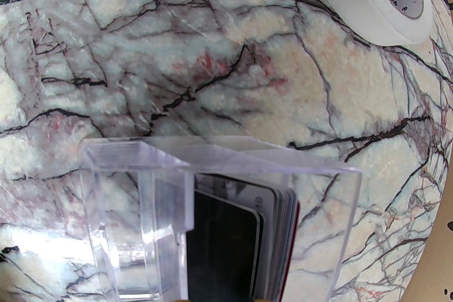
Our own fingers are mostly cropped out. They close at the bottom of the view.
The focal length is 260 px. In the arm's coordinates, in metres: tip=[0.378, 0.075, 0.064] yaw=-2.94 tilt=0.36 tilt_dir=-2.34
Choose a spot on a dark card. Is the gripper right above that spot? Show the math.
Dark card: pixel (224, 239)
Going straight down, the gripper lands at: (229, 289)
Error right in the picture ≈ 0.001 m
Error up in the picture ≈ 0.019 m
Picture right, in the arm's axes = (cos(yaw), sin(yaw)) = (cos(-2.94), sin(-2.94)) = (-0.980, -0.200)
Picture up, in the arm's axes = (-sin(yaw), cos(yaw)) = (0.200, -0.980)
Move = error right * picture right + error up * picture up = 0.001 * (-0.980, -0.200) + 0.019 * (0.200, -0.980) = (0.003, -0.019) m
Goal = tip + move = (0.378, 0.075) + (0.003, -0.019) = (0.381, 0.056) m
Distance to move = sqrt(0.003^2 + (-0.019)^2) = 0.019 m
Lined up (within 0.02 m)? 0.019 < 0.02, so yes
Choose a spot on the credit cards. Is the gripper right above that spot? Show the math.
Credit cards: pixel (278, 232)
Going straight down, the gripper lands at: (229, 289)
Error right in the picture ≈ 0.017 m
Error up in the picture ≈ 0.025 m
Picture right, in the arm's axes = (cos(yaw), sin(yaw)) = (cos(-2.94), sin(-2.94)) = (-0.980, -0.200)
Picture up, in the arm's axes = (-sin(yaw), cos(yaw)) = (0.200, -0.980)
Move = error right * picture right + error up * picture up = 0.017 * (-0.980, -0.200) + 0.025 * (0.200, -0.980) = (-0.012, -0.028) m
Goal = tip + move = (0.378, 0.075) + (-0.012, -0.028) = (0.366, 0.047) m
Distance to move = sqrt((-0.012)^2 + (-0.028)^2) = 0.030 m
Lined up (within 0.02 m)? 0.030 >= 0.02, so no
